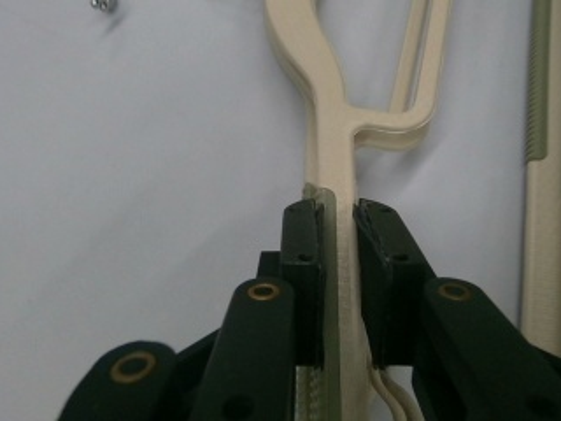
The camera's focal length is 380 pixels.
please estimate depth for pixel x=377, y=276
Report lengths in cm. 7.8cm
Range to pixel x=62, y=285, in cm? 13.3cm
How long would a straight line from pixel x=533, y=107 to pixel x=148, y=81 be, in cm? 14.8cm
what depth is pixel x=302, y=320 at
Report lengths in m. 0.077m
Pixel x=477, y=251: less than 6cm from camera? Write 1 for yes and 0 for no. 0
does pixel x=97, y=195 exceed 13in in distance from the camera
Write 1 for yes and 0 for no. 0
